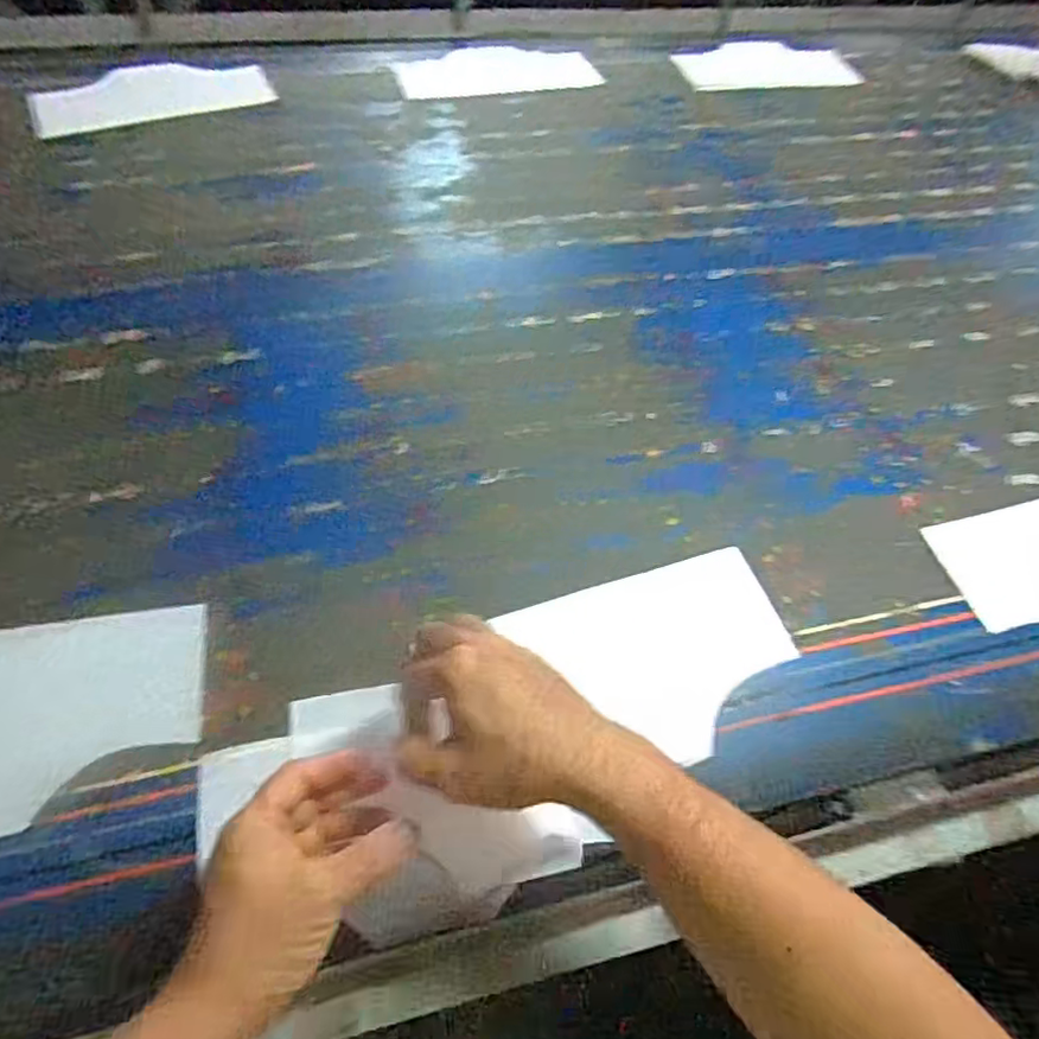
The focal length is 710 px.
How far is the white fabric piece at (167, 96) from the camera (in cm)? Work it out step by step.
Endpoints: (29, 113), (265, 74)
True size ~ 34.3 cm
Size in pixels = sqrt((265 - 29)**2 + (113 - 74)**2) = 239 px
Distance from the camera = focal length * true size / size in pixels = 710 * 34.3 / 239 = 101.9 cm
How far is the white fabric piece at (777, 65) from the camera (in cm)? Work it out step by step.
Endpoints: (677, 69), (847, 62)
True size ~ 29.0 cm
Size in pixels = sqrt((847 - 677)**2 + (69 - 62)**2) = 170 px
Distance from the camera = focal length * true size / size in pixels = 710 * 29.0 / 170 = 121.1 cm
